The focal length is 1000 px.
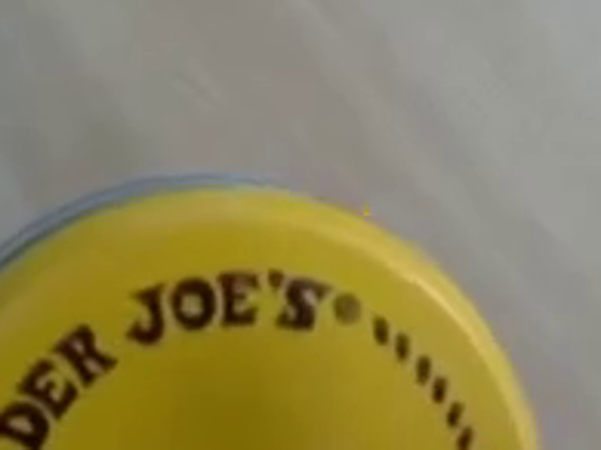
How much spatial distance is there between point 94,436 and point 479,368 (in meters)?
0.03

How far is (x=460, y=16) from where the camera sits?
0.20 m

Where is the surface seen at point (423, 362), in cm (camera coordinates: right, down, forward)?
(0.8, 1.0, 7.4)

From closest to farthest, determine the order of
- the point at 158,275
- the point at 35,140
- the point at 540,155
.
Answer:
1. the point at 158,275
2. the point at 35,140
3. the point at 540,155

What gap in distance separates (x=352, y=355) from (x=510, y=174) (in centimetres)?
13.4

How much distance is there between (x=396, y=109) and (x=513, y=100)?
2.3cm

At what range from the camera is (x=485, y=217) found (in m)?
0.20

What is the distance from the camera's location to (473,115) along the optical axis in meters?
0.20

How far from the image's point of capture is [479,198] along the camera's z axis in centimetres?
19.8

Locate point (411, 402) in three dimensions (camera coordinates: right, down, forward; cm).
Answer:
(0.7, 1.3, 7.3)

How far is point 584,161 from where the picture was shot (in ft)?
0.67

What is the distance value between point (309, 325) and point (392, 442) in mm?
10

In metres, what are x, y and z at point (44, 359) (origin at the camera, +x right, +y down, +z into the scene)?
(-0.017, 0.009, 0.067)

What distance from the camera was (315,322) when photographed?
71 millimetres

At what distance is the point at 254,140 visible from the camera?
0.19 meters

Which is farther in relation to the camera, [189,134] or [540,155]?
[540,155]

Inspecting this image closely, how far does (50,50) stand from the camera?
6.89 inches

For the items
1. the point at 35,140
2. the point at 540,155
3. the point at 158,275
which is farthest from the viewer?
the point at 540,155

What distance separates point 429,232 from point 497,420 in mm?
120

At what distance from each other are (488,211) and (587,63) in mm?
34

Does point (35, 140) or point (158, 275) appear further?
point (35, 140)

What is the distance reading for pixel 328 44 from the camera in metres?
0.19
